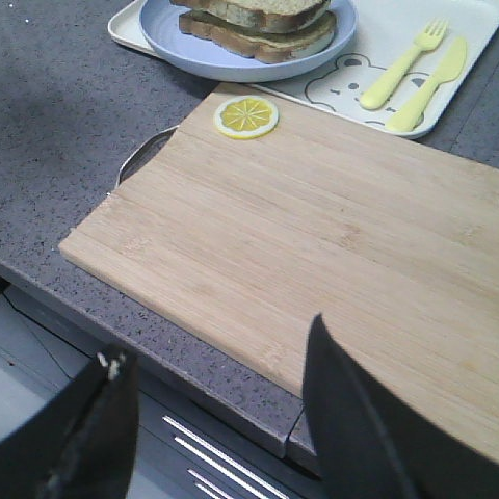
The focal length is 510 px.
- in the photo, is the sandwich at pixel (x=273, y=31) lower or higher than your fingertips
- Higher.
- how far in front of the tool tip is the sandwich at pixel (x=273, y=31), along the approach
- Approximately 42.8 centimetres.
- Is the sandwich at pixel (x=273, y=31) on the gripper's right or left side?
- Right.
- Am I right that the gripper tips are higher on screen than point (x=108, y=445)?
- Yes.
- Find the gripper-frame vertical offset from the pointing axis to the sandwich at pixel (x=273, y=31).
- Up by 8.2 centimetres.
